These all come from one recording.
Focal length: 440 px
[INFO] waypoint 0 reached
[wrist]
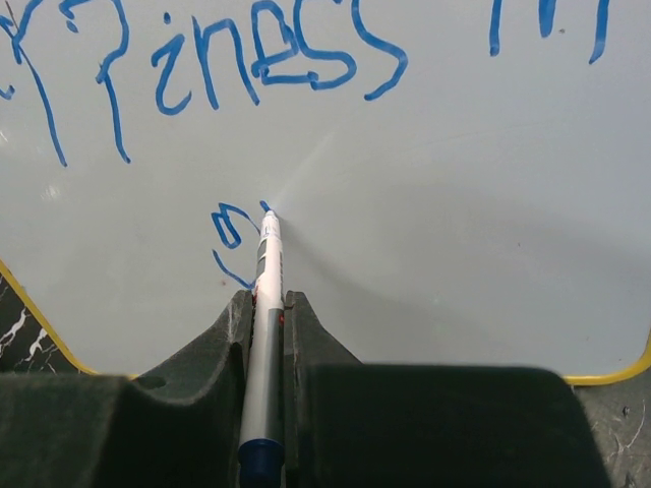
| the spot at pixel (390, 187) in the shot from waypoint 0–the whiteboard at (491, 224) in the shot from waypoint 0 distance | 4.4 cm |
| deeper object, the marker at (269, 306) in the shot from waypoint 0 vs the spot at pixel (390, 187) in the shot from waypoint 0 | The spot at pixel (390, 187) in the shot from waypoint 0 |
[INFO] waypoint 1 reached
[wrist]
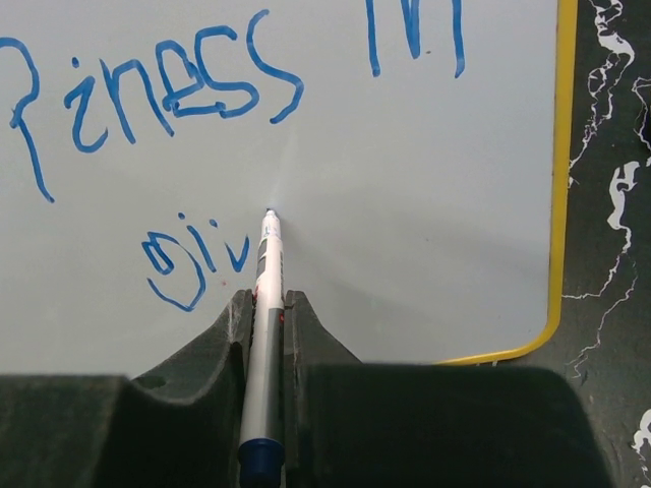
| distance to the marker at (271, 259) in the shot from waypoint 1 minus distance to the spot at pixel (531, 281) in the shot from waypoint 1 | -6.3 cm |
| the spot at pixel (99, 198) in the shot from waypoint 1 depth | 19.7 cm |
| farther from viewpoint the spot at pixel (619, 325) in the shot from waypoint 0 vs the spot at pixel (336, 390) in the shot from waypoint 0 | The spot at pixel (619, 325) in the shot from waypoint 0 |
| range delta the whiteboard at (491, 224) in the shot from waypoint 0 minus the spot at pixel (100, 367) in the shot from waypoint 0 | -10.8 cm |
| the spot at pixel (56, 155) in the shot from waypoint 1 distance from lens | 18.6 cm |
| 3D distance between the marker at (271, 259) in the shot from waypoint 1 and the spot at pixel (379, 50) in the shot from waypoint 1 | 8.7 cm |
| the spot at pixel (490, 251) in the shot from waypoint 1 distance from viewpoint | 21.1 cm |
